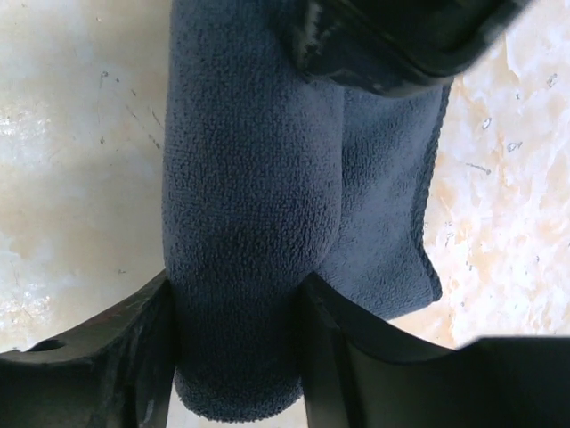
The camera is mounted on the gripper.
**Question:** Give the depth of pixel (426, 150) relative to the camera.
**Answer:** roughly 17.5 centimeters

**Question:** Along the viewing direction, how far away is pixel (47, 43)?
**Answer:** roughly 11.2 centimeters

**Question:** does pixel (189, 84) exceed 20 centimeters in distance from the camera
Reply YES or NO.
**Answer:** NO

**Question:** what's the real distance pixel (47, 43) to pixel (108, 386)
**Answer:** roughly 10.5 centimeters

